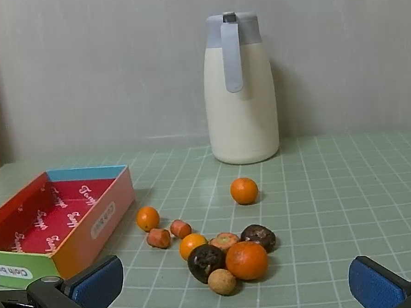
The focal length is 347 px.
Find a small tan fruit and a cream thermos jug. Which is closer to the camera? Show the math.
Small tan fruit: pixel (223, 281), depth: about 31.5 cm
Cream thermos jug: pixel (241, 92), depth: about 56.2 cm
Comparison: 31.5 < 56.2
Answer: small tan fruit
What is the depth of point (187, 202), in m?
0.515
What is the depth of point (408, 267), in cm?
31.8
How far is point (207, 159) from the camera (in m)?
0.666
